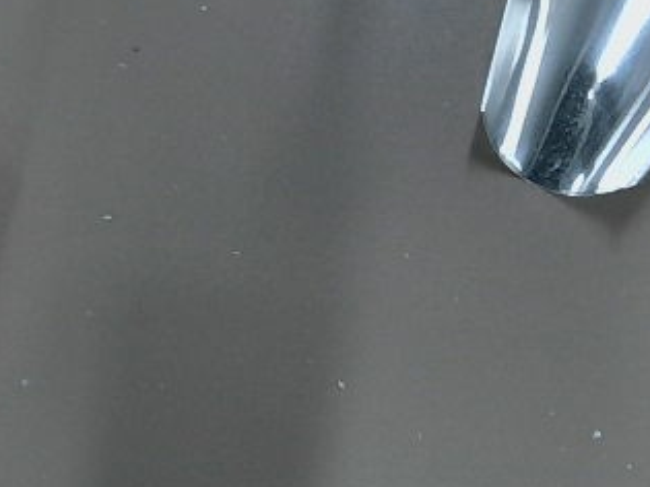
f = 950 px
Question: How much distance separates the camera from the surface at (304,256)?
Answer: 389 millimetres

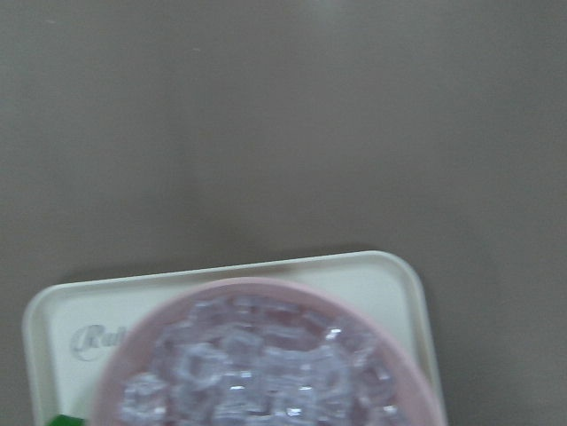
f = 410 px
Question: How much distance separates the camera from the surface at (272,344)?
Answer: 272 millimetres

